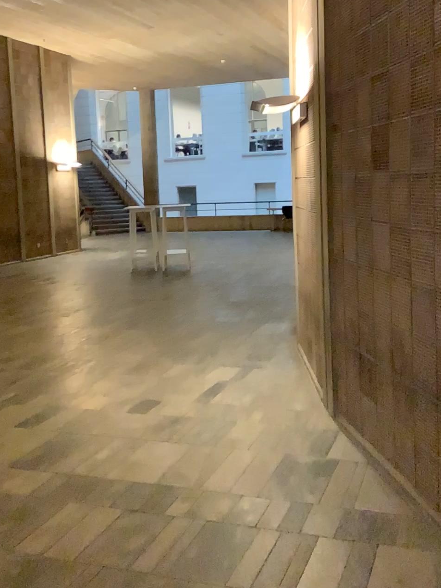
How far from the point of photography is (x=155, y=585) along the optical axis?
2925 mm

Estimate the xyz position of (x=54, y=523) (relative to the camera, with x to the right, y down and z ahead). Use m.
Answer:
(-0.76, 1.06, 3.46)

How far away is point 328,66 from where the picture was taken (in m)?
4.42

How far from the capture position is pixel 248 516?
350 centimetres

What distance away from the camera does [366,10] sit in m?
3.75

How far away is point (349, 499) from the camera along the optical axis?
12.0 ft

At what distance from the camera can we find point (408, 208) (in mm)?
3390

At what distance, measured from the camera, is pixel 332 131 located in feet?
14.7

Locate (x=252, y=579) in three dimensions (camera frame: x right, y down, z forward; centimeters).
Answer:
(12, 111, 296)

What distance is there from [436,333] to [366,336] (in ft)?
2.95

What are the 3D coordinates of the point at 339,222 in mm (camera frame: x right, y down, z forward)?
(720, -438, 4499)

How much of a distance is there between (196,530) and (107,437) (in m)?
1.33

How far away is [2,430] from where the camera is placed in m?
4.73

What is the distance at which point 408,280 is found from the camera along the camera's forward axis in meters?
3.46

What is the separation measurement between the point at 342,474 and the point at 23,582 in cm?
172
